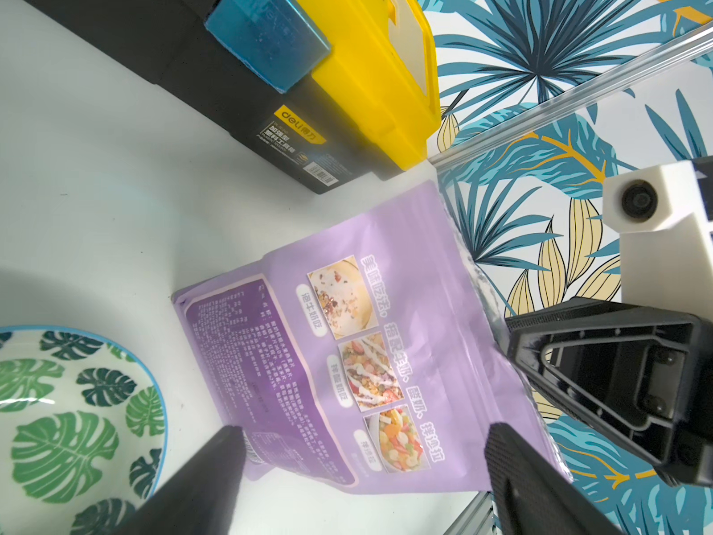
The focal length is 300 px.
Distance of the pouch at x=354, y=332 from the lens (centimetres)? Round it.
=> About 17 centimetres.
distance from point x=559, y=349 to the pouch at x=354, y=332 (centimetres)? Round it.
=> They're about 11 centimetres apart.
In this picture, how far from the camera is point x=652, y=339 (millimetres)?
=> Somewhere near 137 millimetres.
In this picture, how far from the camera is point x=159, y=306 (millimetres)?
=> 239 millimetres.
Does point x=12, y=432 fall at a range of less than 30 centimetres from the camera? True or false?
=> True.
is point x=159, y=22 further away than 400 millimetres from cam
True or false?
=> False.
